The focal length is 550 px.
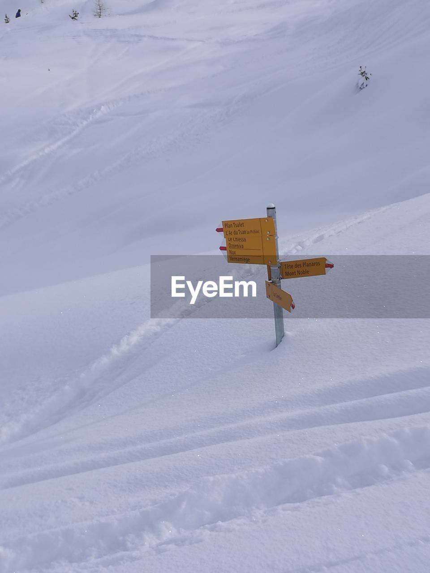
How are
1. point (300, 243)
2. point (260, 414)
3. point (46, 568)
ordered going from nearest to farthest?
point (46, 568) < point (260, 414) < point (300, 243)

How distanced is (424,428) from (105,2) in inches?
1495

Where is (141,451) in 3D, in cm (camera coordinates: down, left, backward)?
(102, 45, -342)

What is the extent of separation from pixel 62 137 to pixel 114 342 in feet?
43.7

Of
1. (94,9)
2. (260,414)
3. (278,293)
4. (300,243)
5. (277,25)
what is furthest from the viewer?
(94,9)

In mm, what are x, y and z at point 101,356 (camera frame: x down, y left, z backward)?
(674, 1092, -5324)

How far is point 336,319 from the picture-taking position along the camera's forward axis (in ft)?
16.1

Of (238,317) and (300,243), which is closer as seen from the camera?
(238,317)

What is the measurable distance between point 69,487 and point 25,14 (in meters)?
37.8

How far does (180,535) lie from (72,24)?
2951 centimetres

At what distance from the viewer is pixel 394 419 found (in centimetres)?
306

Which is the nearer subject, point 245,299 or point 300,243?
point 245,299

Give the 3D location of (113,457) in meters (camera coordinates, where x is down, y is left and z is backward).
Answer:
(1.06, 0.62, -3.42)

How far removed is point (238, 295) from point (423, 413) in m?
3.23

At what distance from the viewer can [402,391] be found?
11.2ft

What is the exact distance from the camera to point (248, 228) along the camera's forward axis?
13.8 feet

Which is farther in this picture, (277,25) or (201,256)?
(277,25)

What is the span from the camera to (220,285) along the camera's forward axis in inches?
261

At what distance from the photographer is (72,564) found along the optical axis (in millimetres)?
2480

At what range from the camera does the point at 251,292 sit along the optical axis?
20.0ft

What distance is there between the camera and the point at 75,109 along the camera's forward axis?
1842 cm

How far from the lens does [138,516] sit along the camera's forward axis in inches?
106

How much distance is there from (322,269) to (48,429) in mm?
2499
